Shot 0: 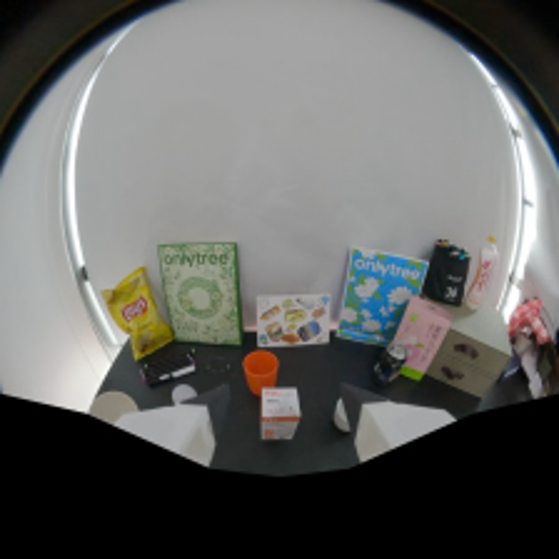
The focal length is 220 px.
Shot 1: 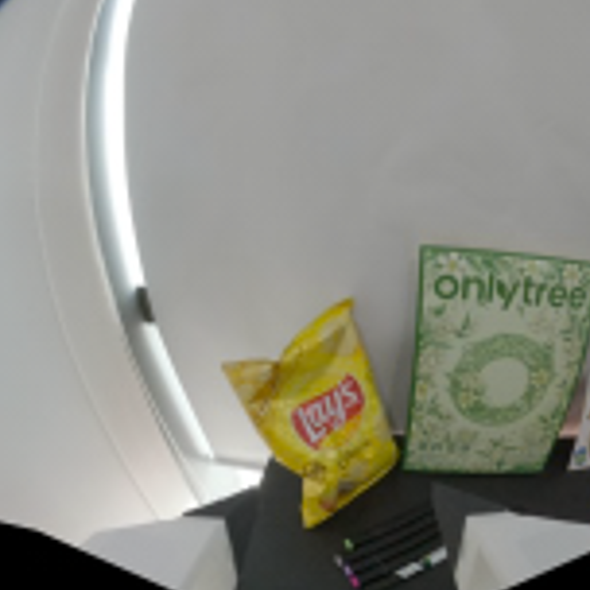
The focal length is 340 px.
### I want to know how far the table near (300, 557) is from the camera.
29.7 centimetres

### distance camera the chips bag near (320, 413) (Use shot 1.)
32.9 centimetres

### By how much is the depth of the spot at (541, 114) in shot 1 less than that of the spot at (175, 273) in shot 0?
29.2 centimetres

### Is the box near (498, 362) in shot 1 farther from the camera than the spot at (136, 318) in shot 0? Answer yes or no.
no

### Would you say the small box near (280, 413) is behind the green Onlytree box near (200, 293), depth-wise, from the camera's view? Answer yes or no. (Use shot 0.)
no

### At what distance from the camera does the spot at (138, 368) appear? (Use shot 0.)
48.0 centimetres

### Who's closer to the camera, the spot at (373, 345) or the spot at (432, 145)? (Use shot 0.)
the spot at (432, 145)

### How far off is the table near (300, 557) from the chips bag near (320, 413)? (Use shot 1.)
17.6 centimetres

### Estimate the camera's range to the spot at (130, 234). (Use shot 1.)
41.9 centimetres

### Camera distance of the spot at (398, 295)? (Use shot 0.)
51.6 centimetres

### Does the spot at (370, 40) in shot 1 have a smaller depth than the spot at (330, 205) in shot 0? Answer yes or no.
yes

